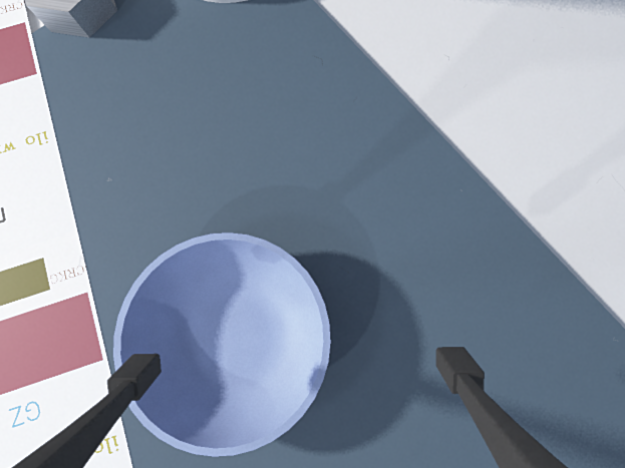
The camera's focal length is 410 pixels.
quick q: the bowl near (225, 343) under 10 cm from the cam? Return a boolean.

false

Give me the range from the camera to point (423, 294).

20.3 cm

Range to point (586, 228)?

21.1 cm

